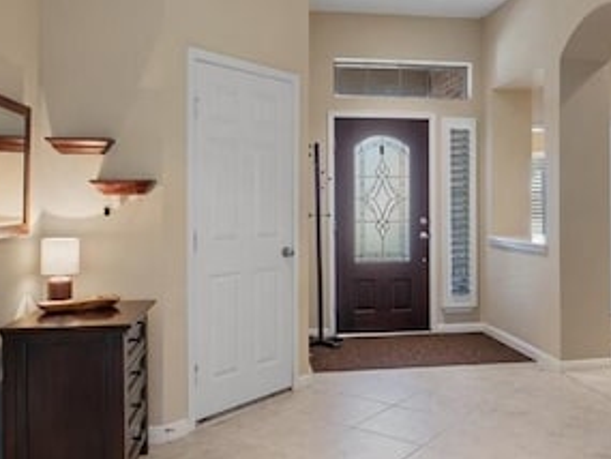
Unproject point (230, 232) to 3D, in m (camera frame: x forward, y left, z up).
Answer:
(3.99, 0.44, -0.01)

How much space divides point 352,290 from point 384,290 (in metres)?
0.32

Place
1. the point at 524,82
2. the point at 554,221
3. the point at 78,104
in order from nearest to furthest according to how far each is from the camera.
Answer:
the point at 78,104 → the point at 554,221 → the point at 524,82

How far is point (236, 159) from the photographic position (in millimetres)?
4014

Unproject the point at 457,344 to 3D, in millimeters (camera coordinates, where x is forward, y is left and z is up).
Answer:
(5819, -1374, -1016)

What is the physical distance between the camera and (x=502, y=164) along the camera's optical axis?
6.08 m

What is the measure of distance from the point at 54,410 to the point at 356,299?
3.84 metres

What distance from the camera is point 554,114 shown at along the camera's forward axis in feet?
15.6

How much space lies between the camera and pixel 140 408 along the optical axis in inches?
130

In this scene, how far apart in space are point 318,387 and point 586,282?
2.14 metres

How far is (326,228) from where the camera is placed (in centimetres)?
618

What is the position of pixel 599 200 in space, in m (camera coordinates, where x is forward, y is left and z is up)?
(4.75, -2.20, 0.22)

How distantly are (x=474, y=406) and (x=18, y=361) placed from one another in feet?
8.62

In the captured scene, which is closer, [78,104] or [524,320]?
[78,104]

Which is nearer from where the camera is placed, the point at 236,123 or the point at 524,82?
the point at 236,123

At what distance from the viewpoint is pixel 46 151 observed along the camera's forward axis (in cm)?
335

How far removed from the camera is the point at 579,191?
4718 millimetres

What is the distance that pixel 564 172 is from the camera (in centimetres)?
470

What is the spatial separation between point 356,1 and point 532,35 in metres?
1.60

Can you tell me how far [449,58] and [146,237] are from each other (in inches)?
155

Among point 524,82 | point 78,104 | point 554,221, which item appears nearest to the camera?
point 78,104

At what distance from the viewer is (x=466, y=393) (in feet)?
14.1
